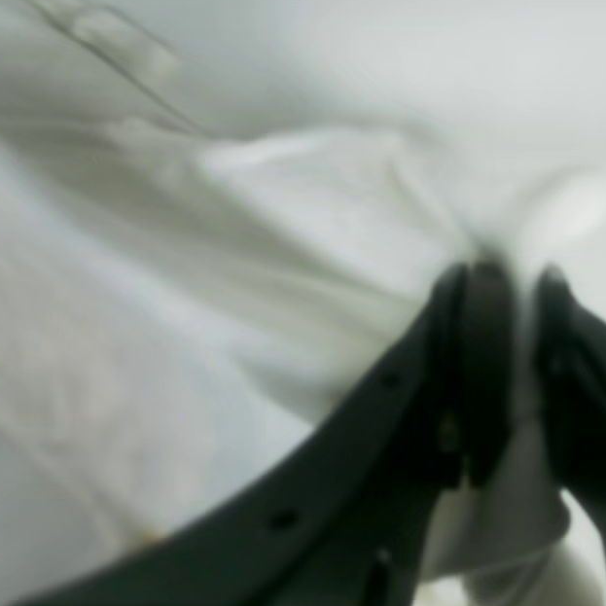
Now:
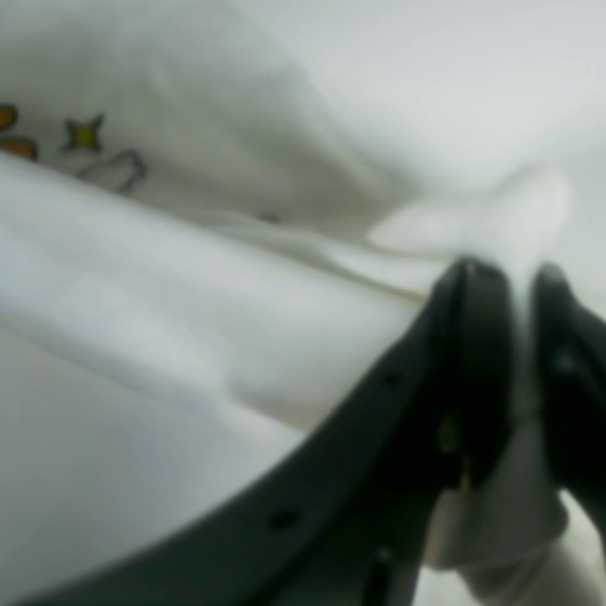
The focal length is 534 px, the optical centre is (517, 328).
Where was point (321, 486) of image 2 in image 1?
on the gripper
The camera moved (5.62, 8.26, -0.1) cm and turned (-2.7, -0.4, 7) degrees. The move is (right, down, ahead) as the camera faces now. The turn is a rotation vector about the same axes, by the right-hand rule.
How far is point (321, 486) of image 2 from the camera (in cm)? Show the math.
Match in image 1: it moves with the camera, so can't triangulate
Depth ≈ 6.3 cm
